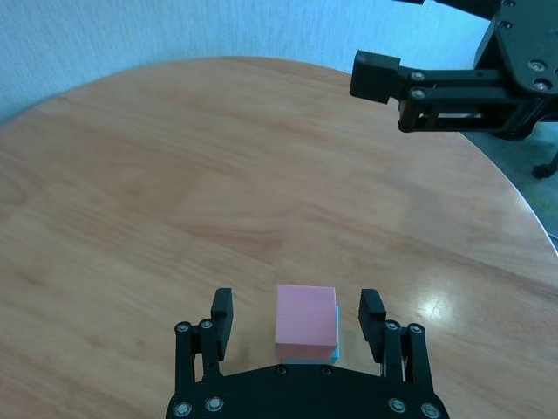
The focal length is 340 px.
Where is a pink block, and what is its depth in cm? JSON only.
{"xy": [307, 318], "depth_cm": 16.1}
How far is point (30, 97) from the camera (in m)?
0.407
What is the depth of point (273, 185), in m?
0.337
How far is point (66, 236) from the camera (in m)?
0.299
